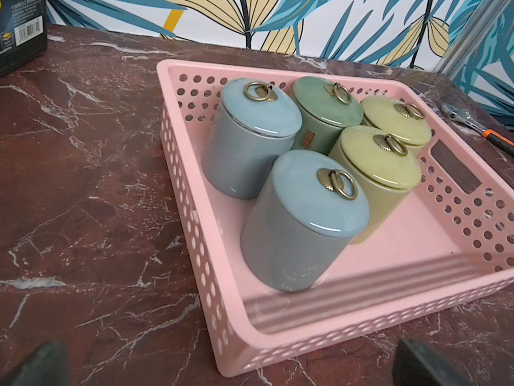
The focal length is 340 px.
How should I move, left or right, to get my gripper in line with the light blue tea canister at (310, 213)?
Answer: Right
Left of the end effector or right of it, where's the pink basket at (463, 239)?
Answer: Right
How far ahead of your fingertips is the pink basket, counting only the way the gripper faces in meters? No need to be exact.
Answer: 0.25 meters
how far till the fingertips are even with the light blue tea canister at (310, 213)
Use meters. No need to be exact.
Answer: 0.14 meters
